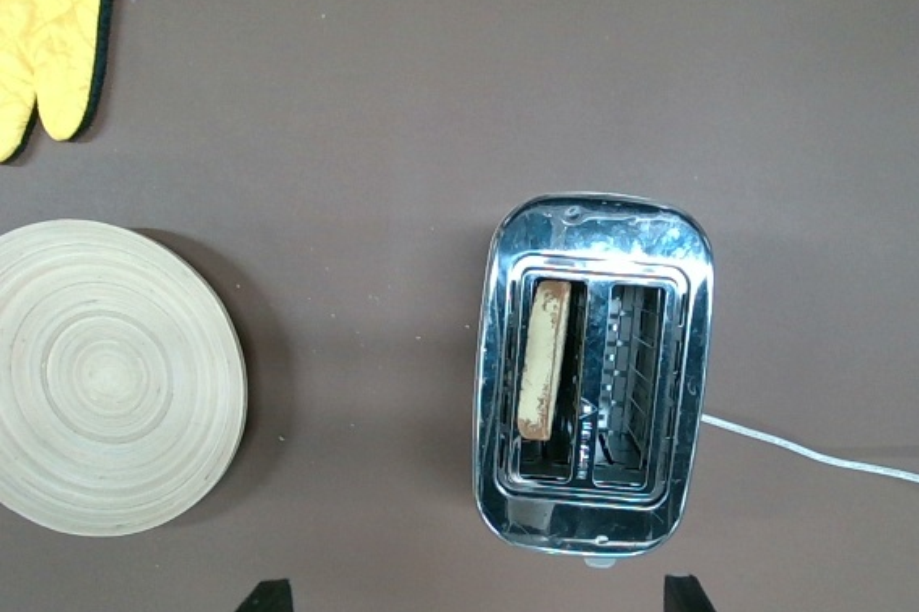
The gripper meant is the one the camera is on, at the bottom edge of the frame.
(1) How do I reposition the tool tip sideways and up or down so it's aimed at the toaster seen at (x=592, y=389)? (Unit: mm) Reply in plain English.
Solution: Translate 61 mm right and 10 mm up.
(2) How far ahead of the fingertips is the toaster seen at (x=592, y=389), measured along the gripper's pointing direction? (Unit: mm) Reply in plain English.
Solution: Close to 262 mm.
